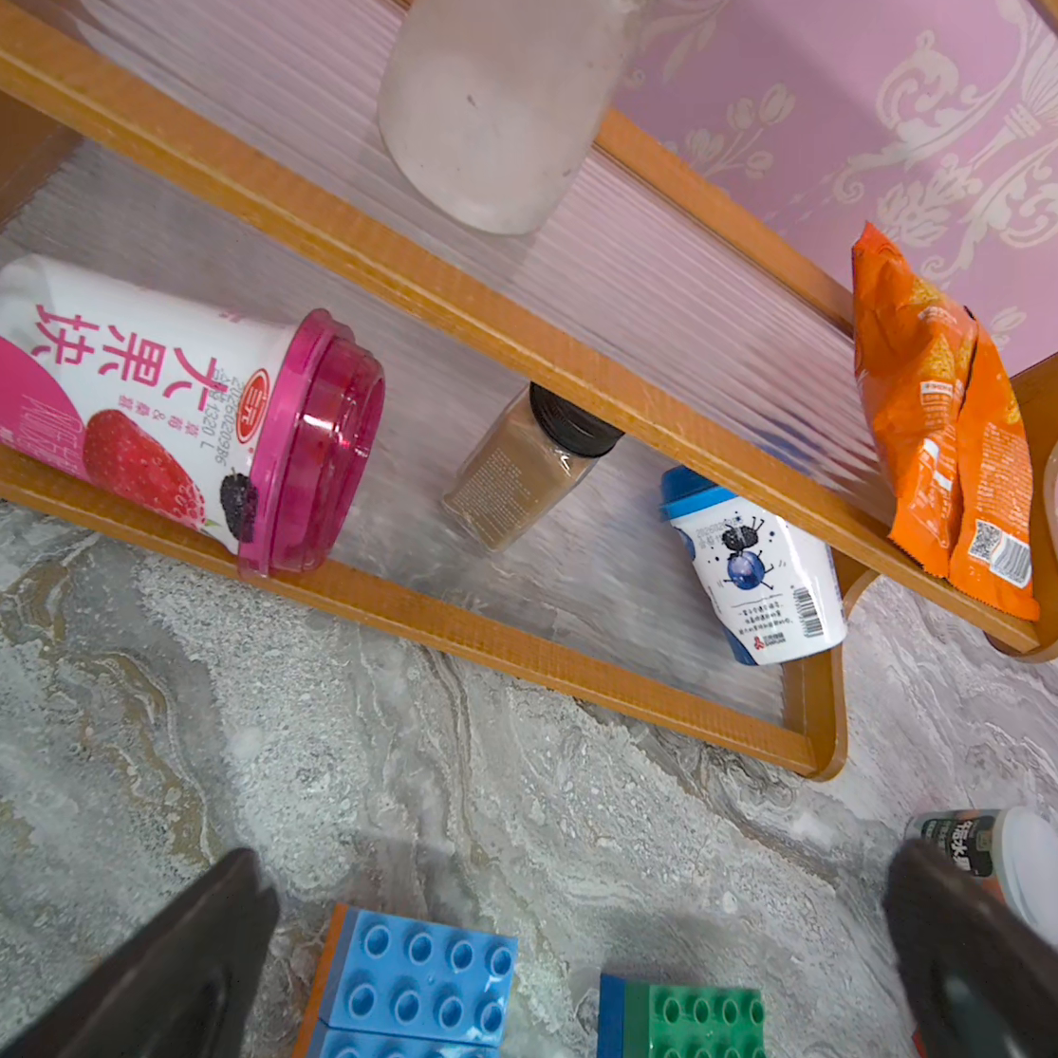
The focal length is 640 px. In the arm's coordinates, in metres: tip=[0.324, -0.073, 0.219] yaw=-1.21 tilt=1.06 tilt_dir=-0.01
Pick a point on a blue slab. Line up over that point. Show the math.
Blue slab: pixel (411, 996)
Where the gripper would land: (295, 870)
Error right in the picture ~ 0.037 m
Error up in the picture ~ -0.036 m
Picture right, in the arm's axes = (cos(yaw), sin(yaw)) = (cos(-1.21), sin(-1.21)) = (0.353, -0.936)
Picture up, in the arm's axes = (-sin(yaw), cos(yaw)) = (0.936, 0.353)
Move = error right * picture right + error up * picture up = 0.037 * (0.353, -0.936) + (-0.036) * (0.936, 0.353) = (-0.021, -0.047) m
New position = tip + move = (0.324, -0.073) + (-0.021, -0.047) = (0.303, -0.120) m
Length of the move = sqrt((-0.021)**2 + (-0.047)**2) = 0.051 m
Lined up before the move (within 0.02 m)? 0.051 >= 0.02, so no
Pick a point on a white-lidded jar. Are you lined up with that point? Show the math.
White-lidded jar: pixel (1028, 868)
Where the gripper would land: (295, 870)
Error right in the picture ~ 0.396 m
Error up in the picture ~ -0.001 m
Picture right, in the arm's axes = (cos(yaw), sin(yaw)) = (cos(-1.21), sin(-1.21)) = (0.353, -0.936)
Picture up, in the arm's axes = (-sin(yaw), cos(yaw)) = (0.936, 0.353)
Move = error right * picture right + error up * picture up = 0.396 * (0.353, -0.936) + (-0.001) * (0.936, 0.353) = (0.139, -0.371) m
New position = tip + move = (0.324, -0.073) + (0.139, -0.371) = (0.463, -0.444) m
Length of the move = sqrt(0.139**2 + (-0.371)**2) = 0.396 m
Lined up (within 0.02 m)? 0.396 >= 0.02, so no
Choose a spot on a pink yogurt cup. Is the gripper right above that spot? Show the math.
Pink yogurt cup: pixel (172, 415)
Where the gripper would land: (295, 870)
Error right in the picture ~ -0.078 m
Error up in the picture ~ 0.124 m
Picture right, in the arm's axes = (cos(yaw), sin(yaw)) = (cos(-1.21), sin(-1.21)) = (0.353, -0.936)
Picture up, in the arm's axes = (-sin(yaw), cos(yaw)) = (0.936, 0.353)
Move = error right * picture right + error up * picture up = -0.078 * (0.353, -0.936) + 0.124 * (0.936, 0.353) = (0.089, 0.117) m
New position = tip + move = (0.324, -0.073) + (0.089, 0.117) = (0.413, 0.044) m
Length of the move = sqrt(0.089**2 + 0.117**2) = 0.147 m
Lined up (within 0.02 m)? 0.147 >= 0.02, so no
